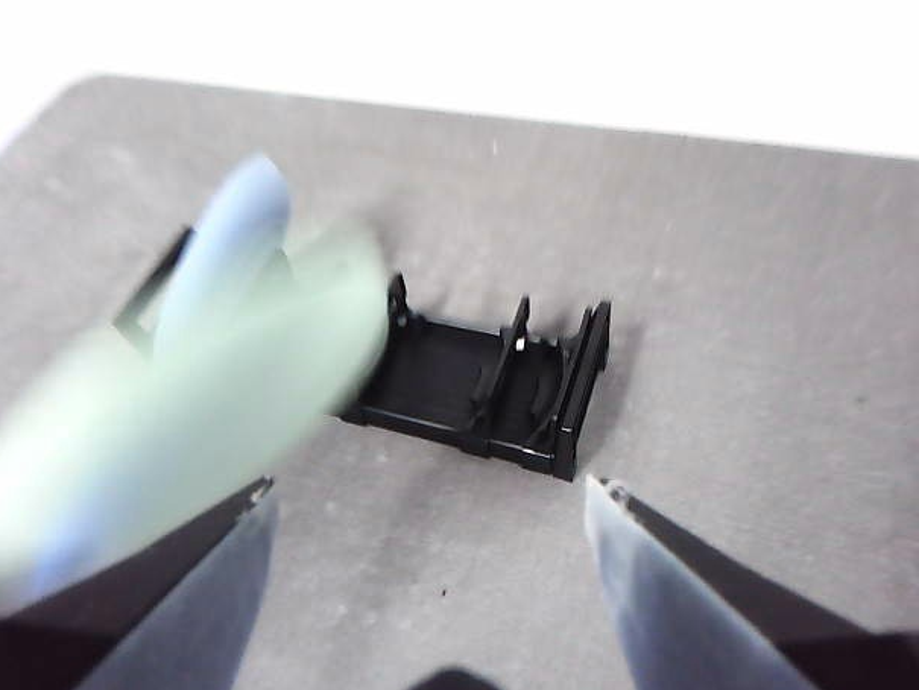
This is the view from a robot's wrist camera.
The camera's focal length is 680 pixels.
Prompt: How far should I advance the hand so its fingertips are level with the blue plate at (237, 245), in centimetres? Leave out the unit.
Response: 39.5

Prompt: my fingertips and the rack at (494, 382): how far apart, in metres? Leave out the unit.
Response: 0.386

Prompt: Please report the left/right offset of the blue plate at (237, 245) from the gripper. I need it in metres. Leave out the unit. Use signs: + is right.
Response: -0.154

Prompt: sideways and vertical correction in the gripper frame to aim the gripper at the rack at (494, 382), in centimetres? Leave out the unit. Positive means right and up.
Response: (3.8, -12.9)

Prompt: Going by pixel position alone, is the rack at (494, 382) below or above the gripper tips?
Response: above

